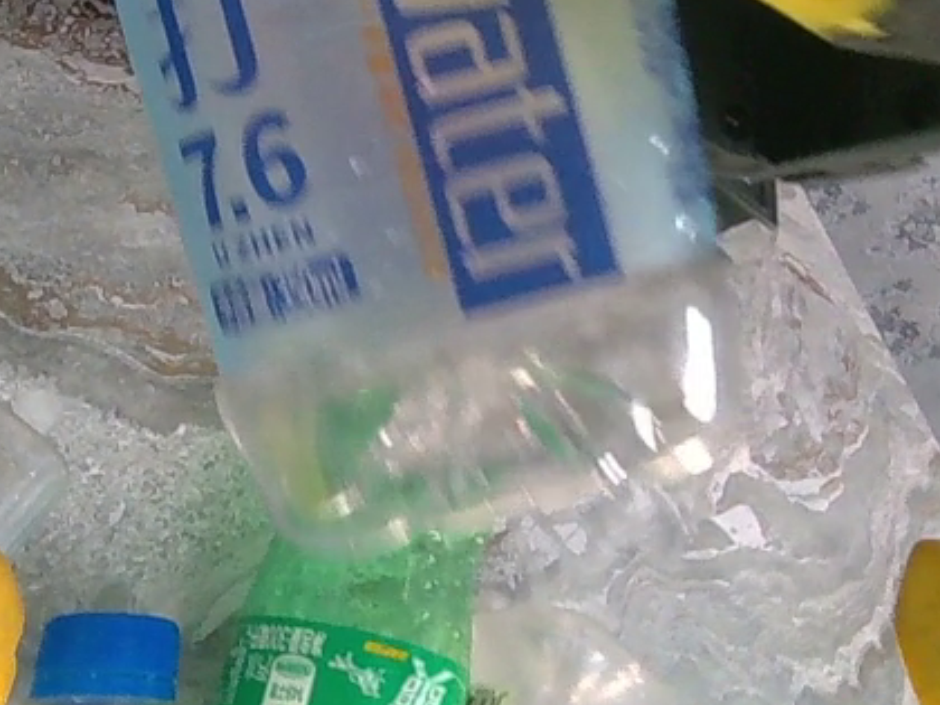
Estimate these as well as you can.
**Question:** Turn the image a quarter turn counterclockwise. Which of the blue-labelled bottle @ (408, 57) or the green bottle @ (348, 668) would then be further right?
**Answer:** The green bottle.

**Question:** Someone ordered these by distance from the lens, farthest first: the blue-labelled bottle @ (408, 57), then the green bottle @ (348, 668). Is that wrong or correct?
**Answer:** Wrong.

**Question:** If the camera focused exactly on the green bottle @ (348, 668), would the blue-labelled bottle @ (408, 57) be blurred because it lies in front of the focus or behind the focus?
**Answer:** In front of the focus.

